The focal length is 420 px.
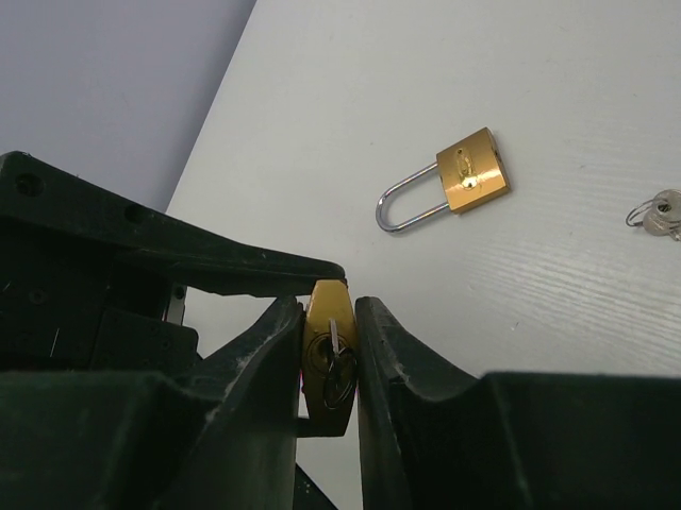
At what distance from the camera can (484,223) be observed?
1.021 feet

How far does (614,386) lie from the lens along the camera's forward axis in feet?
0.107

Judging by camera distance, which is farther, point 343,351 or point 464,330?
point 464,330

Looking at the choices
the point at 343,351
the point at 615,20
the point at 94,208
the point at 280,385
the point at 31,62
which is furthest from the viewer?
the point at 31,62

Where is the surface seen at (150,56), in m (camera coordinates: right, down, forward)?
(-0.302, -0.316, 0.668)

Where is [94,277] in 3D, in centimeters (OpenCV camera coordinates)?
(-9.2, 1.0, 15.6)

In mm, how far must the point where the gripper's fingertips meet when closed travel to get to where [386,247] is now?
224

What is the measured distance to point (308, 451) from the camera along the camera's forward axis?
1.188 feet

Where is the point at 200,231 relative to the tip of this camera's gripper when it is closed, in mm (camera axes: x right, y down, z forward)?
(-48, -26, 5)

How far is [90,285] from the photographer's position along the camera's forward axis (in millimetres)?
155

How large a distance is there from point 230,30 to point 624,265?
0.733m

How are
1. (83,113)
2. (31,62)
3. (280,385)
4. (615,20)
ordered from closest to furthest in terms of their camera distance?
1. (280,385)
2. (615,20)
3. (31,62)
4. (83,113)

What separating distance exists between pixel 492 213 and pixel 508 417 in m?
0.299

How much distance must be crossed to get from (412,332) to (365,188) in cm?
15.1

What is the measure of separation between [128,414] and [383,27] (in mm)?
507

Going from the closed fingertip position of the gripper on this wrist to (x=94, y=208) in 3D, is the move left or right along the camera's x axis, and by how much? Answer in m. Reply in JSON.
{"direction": "left", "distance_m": 0.080}

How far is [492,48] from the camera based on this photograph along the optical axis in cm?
35.3

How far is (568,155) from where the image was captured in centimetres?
28.3

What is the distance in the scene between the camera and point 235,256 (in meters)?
0.153

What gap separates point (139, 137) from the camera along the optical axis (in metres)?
0.690

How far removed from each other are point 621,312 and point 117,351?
0.260 m

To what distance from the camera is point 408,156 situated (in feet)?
1.251

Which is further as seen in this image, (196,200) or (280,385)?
(196,200)

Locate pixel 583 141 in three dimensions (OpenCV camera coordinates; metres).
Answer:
(0.166, -0.075, 0.279)

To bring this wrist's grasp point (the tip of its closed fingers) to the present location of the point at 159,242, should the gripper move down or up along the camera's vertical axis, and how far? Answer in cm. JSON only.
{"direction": "up", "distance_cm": 2.2}

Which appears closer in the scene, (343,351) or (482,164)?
(343,351)

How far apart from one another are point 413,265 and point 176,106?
567 mm
